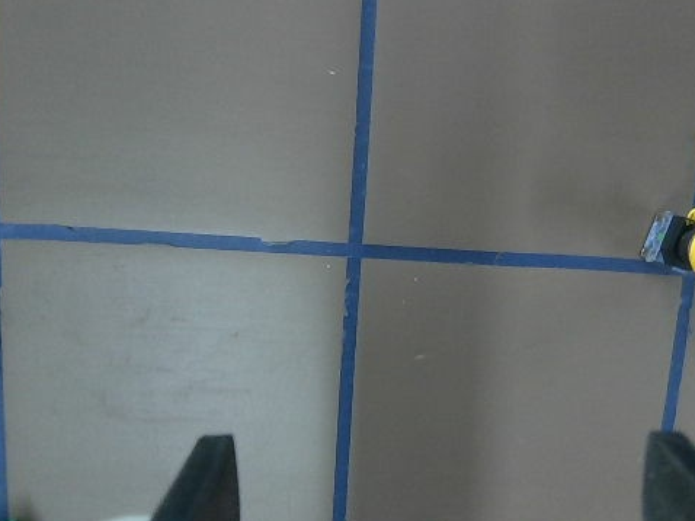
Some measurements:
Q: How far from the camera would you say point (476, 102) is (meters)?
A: About 0.454 m
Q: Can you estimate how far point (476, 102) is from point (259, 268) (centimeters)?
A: About 18.4 cm
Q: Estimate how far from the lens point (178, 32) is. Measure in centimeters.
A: About 44.7 cm
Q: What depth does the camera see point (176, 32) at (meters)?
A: About 0.447 m
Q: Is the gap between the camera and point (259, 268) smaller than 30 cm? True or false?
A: False
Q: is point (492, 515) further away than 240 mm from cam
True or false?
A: True
